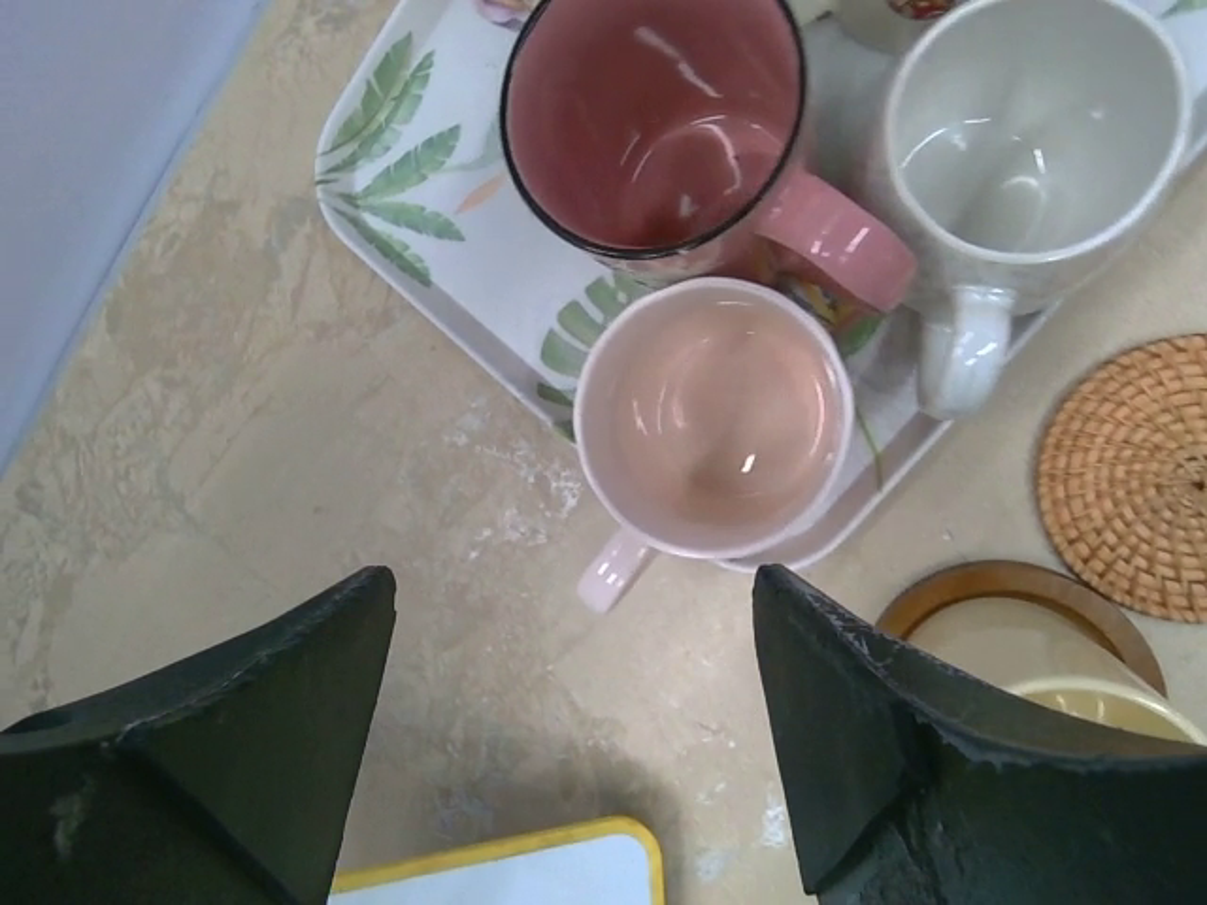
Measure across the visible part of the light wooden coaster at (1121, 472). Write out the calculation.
True span ≈ 9.4 cm
Opposite edges: (1121, 355), (1121, 604)
Span in the image = 604 − 355 = 249 px
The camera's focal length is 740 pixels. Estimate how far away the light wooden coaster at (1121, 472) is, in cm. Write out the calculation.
Depth = focal length × true span / span in the image = 740 × 9.4 / 249 = 27.9 cm
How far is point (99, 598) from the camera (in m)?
0.427
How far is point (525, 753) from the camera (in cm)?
35.3
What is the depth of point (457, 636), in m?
0.362
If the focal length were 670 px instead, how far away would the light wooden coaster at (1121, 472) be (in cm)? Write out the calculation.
Depth = focal length × true span / span in the image = 670 × 9.4 / 249 = 25.3 cm
